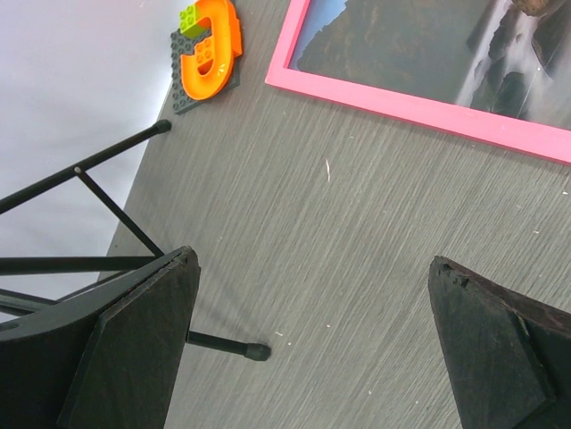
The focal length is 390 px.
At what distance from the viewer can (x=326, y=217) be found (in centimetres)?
40.1

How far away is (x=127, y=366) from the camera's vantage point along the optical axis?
0.097m

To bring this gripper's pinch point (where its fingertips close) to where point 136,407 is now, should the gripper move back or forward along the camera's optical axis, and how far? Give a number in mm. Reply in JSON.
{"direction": "back", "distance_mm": 47}

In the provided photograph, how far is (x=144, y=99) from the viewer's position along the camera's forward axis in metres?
0.615

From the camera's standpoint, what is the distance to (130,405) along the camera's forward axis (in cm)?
9.9

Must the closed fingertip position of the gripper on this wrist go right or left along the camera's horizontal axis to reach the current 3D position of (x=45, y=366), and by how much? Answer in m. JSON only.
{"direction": "left", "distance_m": 0.052}

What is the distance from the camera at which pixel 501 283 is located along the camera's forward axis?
0.288 metres

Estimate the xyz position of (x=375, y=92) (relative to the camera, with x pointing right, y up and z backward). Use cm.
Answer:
(8.9, 12.0, -37.2)

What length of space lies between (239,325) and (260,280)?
0.065 metres

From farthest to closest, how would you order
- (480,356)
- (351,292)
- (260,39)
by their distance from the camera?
1. (260,39)
2. (351,292)
3. (480,356)

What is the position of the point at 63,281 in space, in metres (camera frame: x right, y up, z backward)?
(-0.385, -0.116, -0.709)

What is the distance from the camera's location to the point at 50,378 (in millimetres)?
71

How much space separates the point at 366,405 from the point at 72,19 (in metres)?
0.569

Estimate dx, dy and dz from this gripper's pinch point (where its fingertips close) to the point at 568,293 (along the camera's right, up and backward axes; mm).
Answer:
(194, -39, -110)

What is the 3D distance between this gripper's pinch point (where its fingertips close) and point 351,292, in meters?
0.240

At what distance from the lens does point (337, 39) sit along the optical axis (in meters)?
0.406

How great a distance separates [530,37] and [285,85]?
0.821 ft

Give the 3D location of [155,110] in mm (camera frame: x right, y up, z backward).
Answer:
(-203, 164, -628)

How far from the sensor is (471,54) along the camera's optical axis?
31.7 centimetres

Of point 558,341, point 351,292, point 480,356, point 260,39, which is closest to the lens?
point 558,341

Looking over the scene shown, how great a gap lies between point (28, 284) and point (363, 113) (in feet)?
2.032

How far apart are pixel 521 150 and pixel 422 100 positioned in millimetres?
98

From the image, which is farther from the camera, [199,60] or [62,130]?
[62,130]

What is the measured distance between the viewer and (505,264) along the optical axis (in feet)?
0.944

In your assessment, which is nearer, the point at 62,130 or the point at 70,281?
the point at 62,130

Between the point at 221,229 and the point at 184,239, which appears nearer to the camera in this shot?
the point at 221,229

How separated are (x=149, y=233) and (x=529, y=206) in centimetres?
51.1
